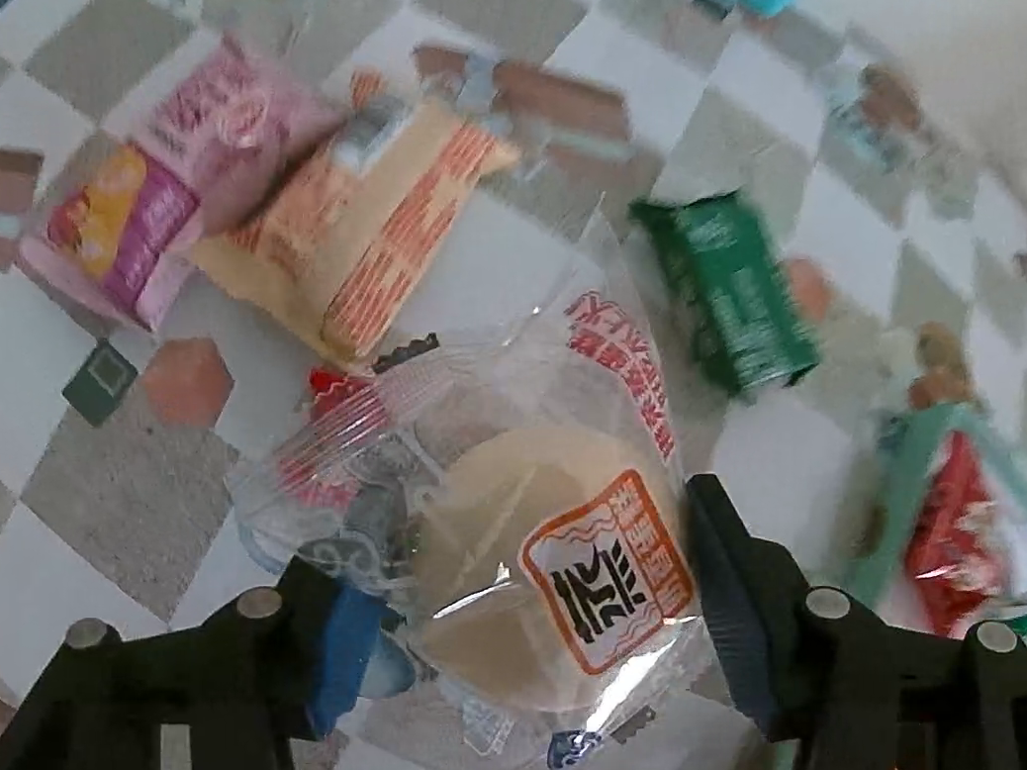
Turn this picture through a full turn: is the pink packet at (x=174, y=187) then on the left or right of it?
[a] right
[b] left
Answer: b
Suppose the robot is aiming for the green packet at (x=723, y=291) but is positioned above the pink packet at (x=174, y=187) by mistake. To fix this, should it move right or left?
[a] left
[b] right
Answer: b
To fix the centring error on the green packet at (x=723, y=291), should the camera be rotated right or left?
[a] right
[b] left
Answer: a
